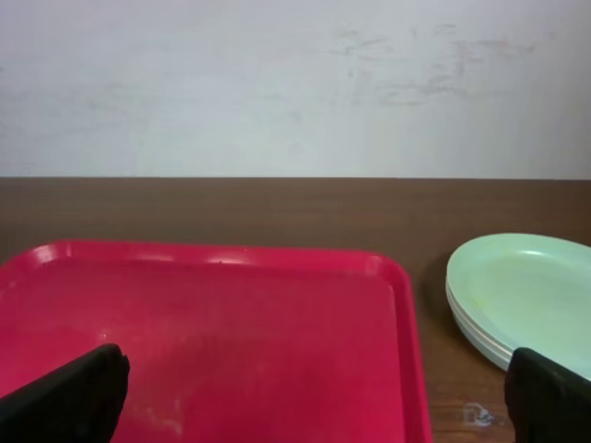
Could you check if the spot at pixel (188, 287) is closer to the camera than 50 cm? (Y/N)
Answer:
Y
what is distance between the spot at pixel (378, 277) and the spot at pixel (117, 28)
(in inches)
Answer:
Around 19.3 in.
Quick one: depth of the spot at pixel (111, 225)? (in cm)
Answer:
52.6 cm from the camera.
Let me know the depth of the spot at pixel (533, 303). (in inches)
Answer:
About 13.5 in from the camera.
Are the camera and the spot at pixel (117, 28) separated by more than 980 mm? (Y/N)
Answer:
N
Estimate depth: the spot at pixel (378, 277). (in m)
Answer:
It's 0.395 m away.
